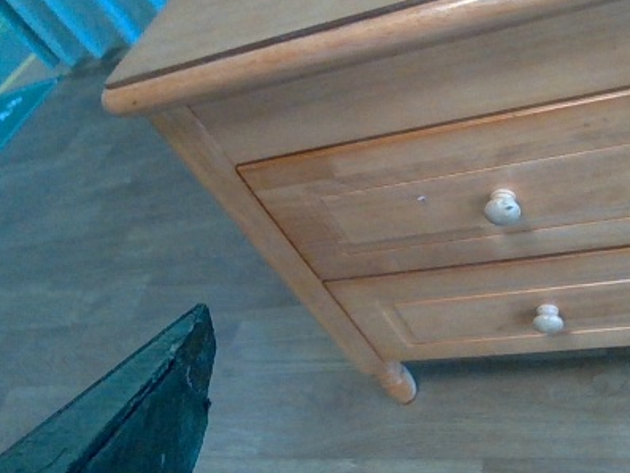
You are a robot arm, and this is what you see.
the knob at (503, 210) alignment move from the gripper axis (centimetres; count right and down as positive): (+6, +17)
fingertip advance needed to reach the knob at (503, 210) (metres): 0.29
